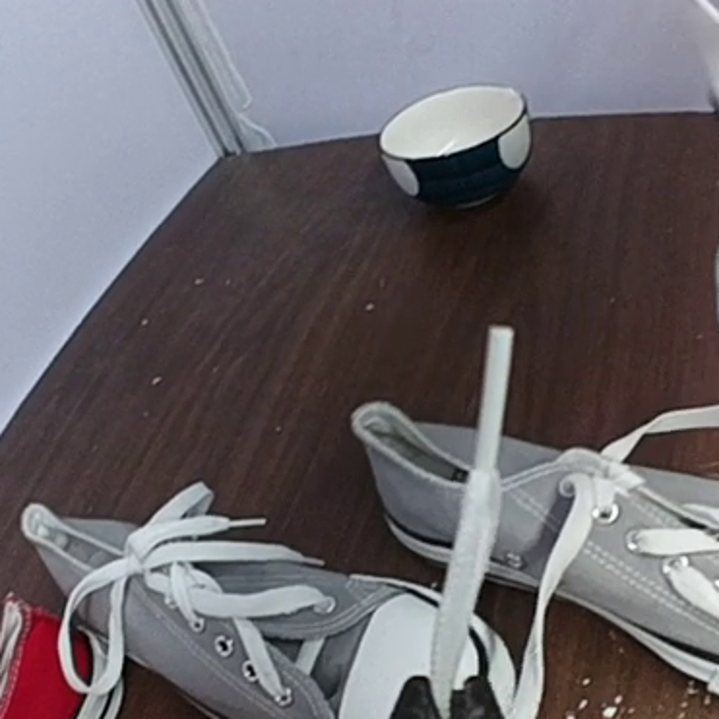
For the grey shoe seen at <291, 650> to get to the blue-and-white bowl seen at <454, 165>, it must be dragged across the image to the right.
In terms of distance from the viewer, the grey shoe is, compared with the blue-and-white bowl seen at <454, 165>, closer.
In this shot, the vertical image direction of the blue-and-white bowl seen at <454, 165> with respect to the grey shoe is up.
